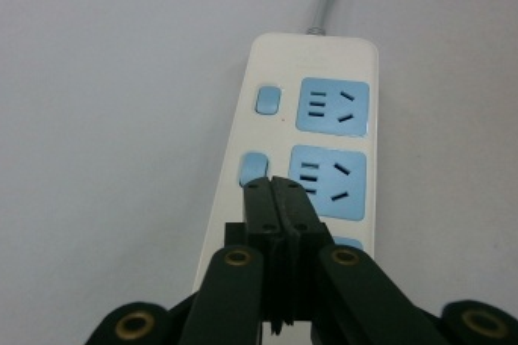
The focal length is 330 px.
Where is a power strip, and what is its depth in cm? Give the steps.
Location: (305, 124)
Edge pixels: (224, 160), (375, 165)
Span in the image = sqrt((375 - 224)^2 + (165 - 160)^2) = 151 px
Actual span ≈ 7.0 cm
Depth = focal length * actual span / span in the image = 330 * 7.0 / 151 = 15.3 cm
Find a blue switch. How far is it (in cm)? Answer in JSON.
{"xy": [268, 94], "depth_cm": 17.2}
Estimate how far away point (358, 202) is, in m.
0.14
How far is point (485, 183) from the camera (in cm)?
17.1
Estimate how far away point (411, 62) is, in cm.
21.1
